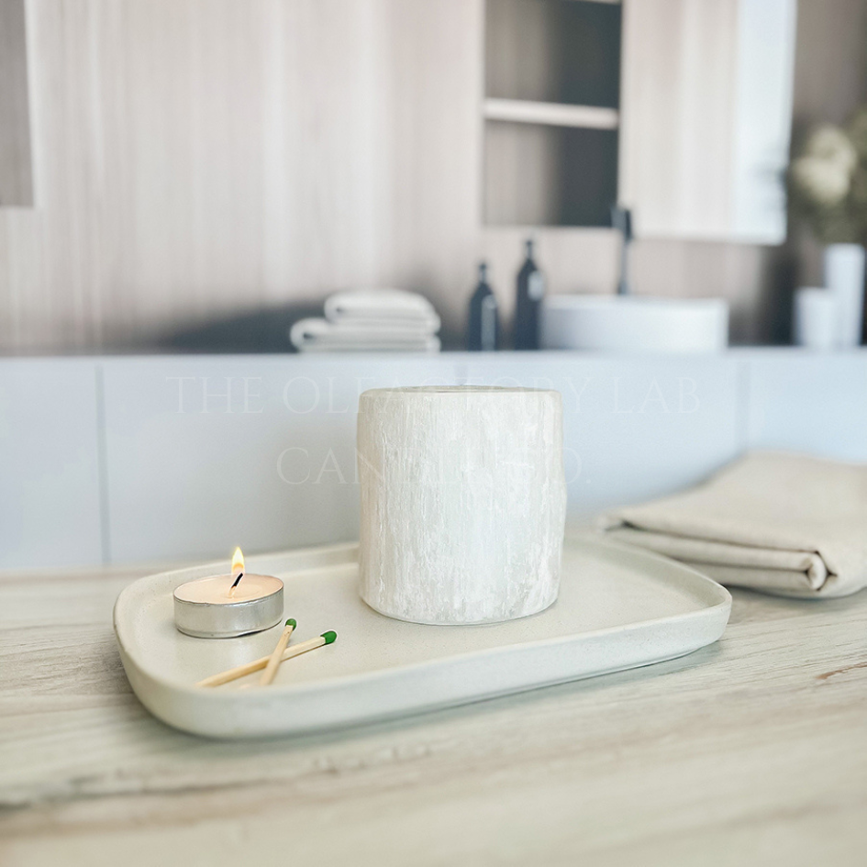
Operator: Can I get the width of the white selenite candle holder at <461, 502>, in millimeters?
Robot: 71
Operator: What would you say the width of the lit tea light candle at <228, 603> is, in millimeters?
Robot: 38
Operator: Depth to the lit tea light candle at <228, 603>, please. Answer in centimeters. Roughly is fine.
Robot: 42
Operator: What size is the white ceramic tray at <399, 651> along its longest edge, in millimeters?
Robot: 202
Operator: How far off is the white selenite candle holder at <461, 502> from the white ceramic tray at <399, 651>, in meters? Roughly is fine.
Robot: 0.05
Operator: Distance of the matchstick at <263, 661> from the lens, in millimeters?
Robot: 391
